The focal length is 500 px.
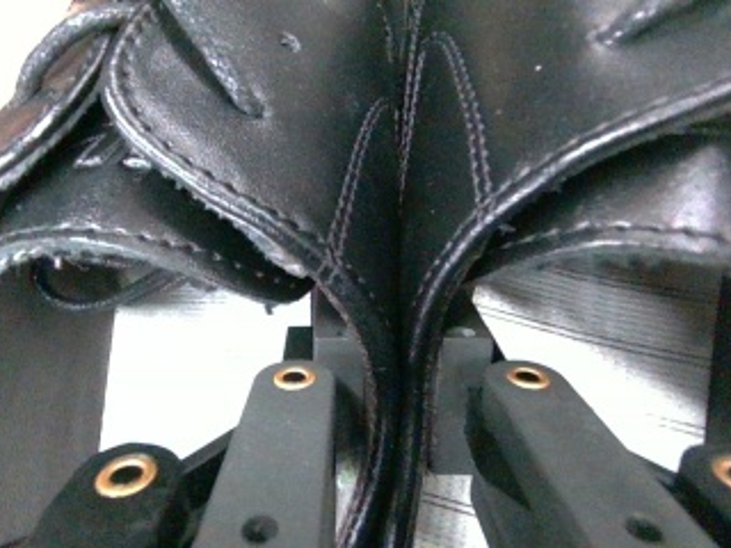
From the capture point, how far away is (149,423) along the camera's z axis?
204 mm

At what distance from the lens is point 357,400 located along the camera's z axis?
0.081m

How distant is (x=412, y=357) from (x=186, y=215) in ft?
0.137

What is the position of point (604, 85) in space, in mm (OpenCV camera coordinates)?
(31, -25, 66)

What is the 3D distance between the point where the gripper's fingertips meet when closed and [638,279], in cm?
9.5

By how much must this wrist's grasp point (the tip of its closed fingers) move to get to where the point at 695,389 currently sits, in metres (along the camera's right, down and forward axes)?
(0.093, 0.027, 0.036)

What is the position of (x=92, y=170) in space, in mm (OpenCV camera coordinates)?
(-42, -16, 75)

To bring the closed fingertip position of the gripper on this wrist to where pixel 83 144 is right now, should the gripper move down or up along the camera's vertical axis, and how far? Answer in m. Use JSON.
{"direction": "up", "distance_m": 0.027}

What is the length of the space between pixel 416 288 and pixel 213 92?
4.5 cm

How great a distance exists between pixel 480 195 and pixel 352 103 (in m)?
0.035

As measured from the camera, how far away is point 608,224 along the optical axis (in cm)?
6.3

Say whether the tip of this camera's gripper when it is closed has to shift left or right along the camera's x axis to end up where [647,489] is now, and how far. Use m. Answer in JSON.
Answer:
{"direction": "right", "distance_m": 0.025}

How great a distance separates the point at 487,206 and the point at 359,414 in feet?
0.128

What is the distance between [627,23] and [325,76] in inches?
1.92

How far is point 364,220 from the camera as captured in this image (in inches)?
3.39

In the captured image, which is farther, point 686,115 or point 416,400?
point 416,400

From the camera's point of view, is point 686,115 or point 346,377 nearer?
point 686,115

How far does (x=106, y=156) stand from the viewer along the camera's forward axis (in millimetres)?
76

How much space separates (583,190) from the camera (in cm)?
6.7

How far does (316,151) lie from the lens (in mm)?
84

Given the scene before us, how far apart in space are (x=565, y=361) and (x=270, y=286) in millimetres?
120

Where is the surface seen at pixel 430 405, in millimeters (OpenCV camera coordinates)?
(11, 22, 82)

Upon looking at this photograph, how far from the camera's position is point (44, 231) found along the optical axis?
2.83 inches

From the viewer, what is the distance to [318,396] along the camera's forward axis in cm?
6.7
